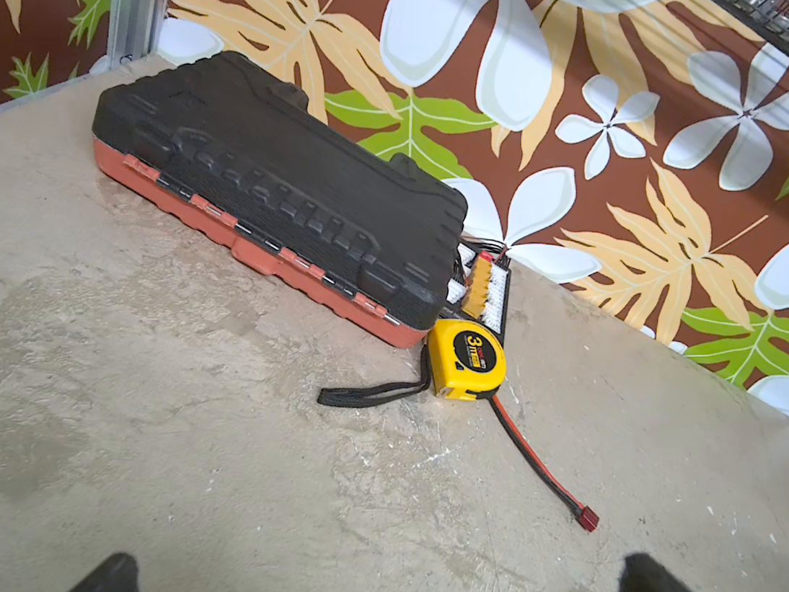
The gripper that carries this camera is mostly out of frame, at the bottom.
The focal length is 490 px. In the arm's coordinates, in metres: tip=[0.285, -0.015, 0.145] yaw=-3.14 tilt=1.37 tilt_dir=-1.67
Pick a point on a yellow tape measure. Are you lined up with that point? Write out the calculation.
Yellow tape measure: pixel (466, 359)
Spot straight below the gripper: below the picture
Error right in the picture ≈ 0.127 m
Error up in the picture ≈ 0.209 m
Picture right, in the arm's axes = (cos(yaw), sin(yaw)) = (cos(-3.14), sin(-3.14)) = (-1.000, -0.002)
Picture up, in the arm's axes = (-sin(yaw), cos(yaw)) = (0.002, -1.000)
Move = error right × picture right + error up × picture up = 0.127 × (-1.000, -0.002) + 0.209 × (0.002, -1.000) = (-0.127, -0.209) m
New position = tip + move = (0.285, -0.015) + (-0.127, -0.209) = (0.158, -0.224) m
Length of the move = √((-0.127)² + (-0.209)²) = 0.245 m
Lined up (within 0.02 m)? 0.245 ≥ 0.02, so no
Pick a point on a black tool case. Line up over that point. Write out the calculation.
Black tool case: pixel (280, 197)
Spot straight below the gripper: below the picture
Error right in the picture ≈ -0.031 m
Error up in the picture ≈ 0.256 m
Picture right, in the arm's axes = (cos(yaw), sin(yaw)) = (cos(-3.14), sin(-3.14)) = (-1.000, -0.002)
Picture up, in the arm's axes = (-sin(yaw), cos(yaw)) = (0.002, -1.000)
Move = error right × picture right + error up × picture up = -0.031 × (-1.000, -0.002) + 0.256 × (0.002, -1.000) = (0.032, -0.256) m
New position = tip + move = (0.285, -0.015) + (0.032, -0.256) = (0.317, -0.271) m
Length of the move = √(0.032² + (-0.256)²) = 0.258 m
Lined up to begin with (within 0.02 m)? 0.258 ≥ 0.02, so no
